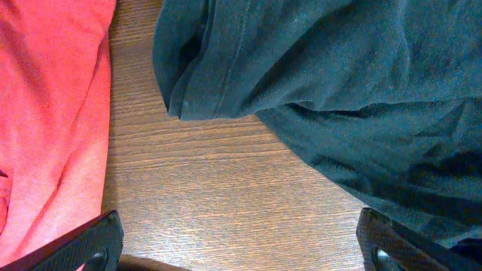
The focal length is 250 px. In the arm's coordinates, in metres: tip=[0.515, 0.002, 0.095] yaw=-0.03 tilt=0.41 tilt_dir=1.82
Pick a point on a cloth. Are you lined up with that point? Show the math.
Cloth: at (54, 38)
Going straight down, the gripper lands at: (255, 169)
Error right in the picture ≈ -0.153 m
Error up in the picture ≈ 0.100 m
Picture right, in the arm's axes = (cos(yaw), sin(yaw)) = (cos(-0.03), sin(-0.03)) = (1.000, -0.030)
Picture up, in the arm's axes = (-sin(yaw), cos(yaw)) = (0.030, 1.000)
Move = error right × picture right + error up × picture up = -0.153 × (1.000, -0.030) + 0.100 × (0.030, 1.000) = (-0.150, 0.105) m
Target = tip + move = (0.515, 0.002) + (-0.150, 0.105) = (0.365, 0.107) m
Distance to move = √((-0.150)² + 0.105²) = 0.183 m
Lined up (within 0.02 m)? 0.183 ≥ 0.02, so no
